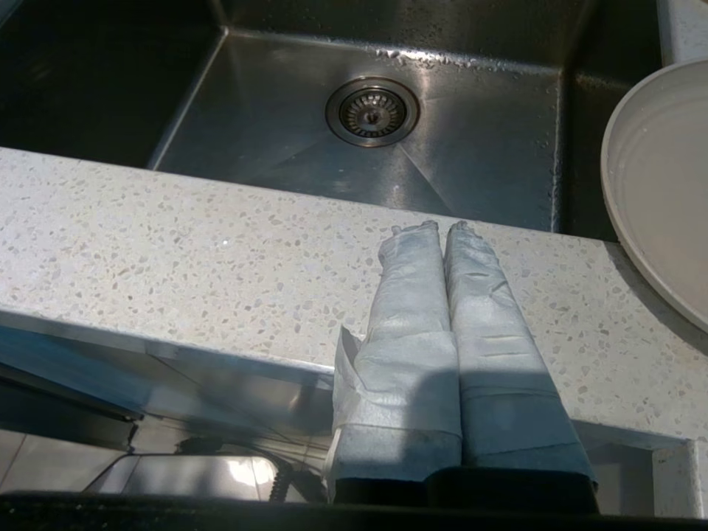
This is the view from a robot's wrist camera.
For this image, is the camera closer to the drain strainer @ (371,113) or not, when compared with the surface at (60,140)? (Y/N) N.
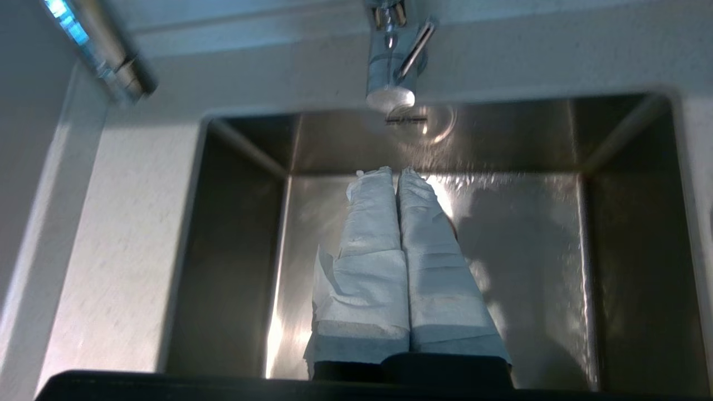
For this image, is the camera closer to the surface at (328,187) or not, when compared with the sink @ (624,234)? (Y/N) N.
